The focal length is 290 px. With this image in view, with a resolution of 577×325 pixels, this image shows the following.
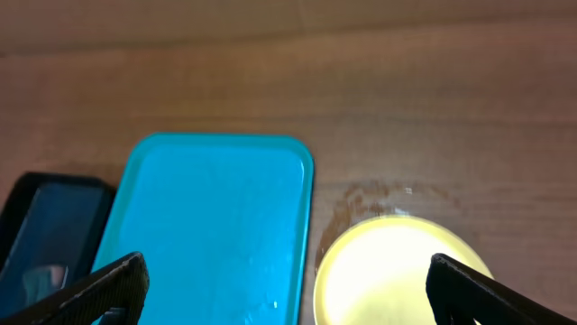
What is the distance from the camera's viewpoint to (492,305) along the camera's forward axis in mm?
66

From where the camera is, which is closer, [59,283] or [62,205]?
[59,283]

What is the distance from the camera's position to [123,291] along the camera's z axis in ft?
0.27

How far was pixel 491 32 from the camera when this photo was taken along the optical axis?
42.3 centimetres

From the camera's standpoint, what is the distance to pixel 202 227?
0.41 meters

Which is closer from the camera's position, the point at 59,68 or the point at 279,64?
the point at 279,64

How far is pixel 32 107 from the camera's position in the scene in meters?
0.61

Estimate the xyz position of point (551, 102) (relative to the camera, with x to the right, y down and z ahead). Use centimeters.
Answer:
(33.7, -7.5, 36.7)

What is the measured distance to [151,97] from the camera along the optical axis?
53.8 centimetres

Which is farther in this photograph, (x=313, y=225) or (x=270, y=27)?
(x=270, y=27)

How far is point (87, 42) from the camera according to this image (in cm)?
62.8

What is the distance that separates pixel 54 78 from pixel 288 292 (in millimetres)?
668

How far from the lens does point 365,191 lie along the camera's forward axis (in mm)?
382

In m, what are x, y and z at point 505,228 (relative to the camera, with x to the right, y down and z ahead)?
(0.249, 0.077, 0.329)

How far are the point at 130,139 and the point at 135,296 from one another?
19.20 inches

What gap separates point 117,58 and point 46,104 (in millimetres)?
178

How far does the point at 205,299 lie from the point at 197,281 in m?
0.03

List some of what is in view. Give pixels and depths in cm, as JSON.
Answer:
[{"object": "plate", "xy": [397, 275], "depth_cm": 32.8}]
